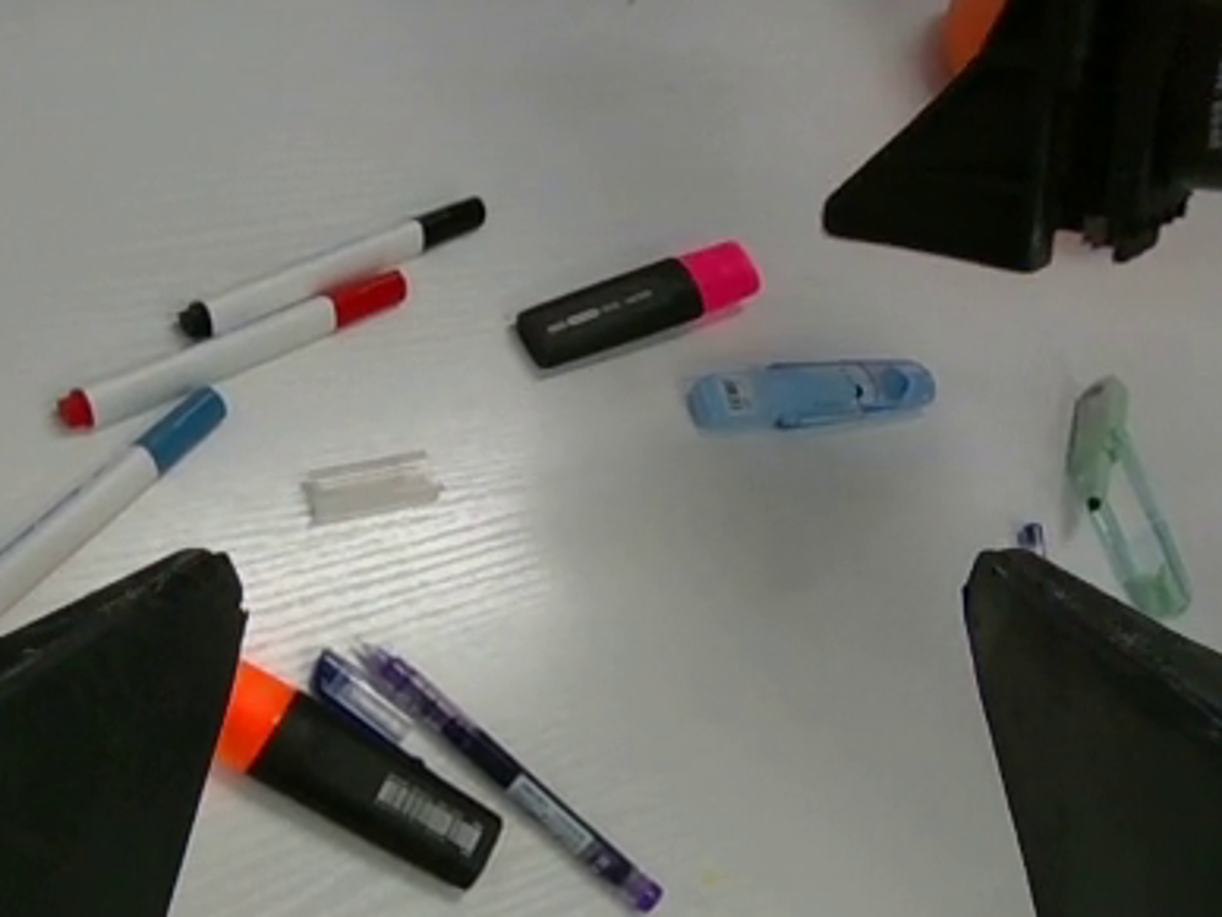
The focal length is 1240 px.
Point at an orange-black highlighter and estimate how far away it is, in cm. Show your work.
Location: (300, 748)
Endpoints: (333, 819), (377, 736)
Apparent size = sqrt((377 - 333)**2 + (819 - 736)**2) = 94 px
Real size ~ 2.6 cm
Depth = focal length * real size / apparent size = 1240 * 2.6 / 94 = 34.3 cm
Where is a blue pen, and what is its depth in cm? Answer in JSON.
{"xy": [48, 543], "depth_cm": 34.3}
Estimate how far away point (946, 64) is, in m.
0.645
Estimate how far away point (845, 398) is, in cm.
49.8
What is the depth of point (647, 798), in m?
0.397
